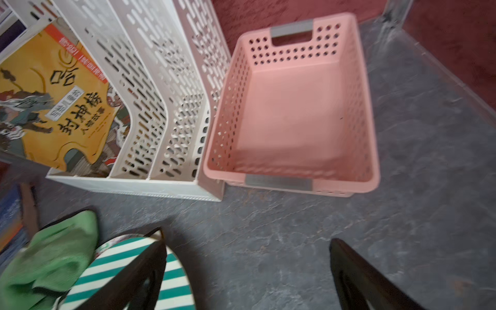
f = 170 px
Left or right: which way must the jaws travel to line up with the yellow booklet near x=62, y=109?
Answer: left
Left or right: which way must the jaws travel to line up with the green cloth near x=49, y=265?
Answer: left
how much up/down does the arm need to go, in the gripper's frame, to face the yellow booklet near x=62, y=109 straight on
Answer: 1.0 in up
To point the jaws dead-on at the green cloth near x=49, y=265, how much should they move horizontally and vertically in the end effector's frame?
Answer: 12.3 in left; 7.4 in down
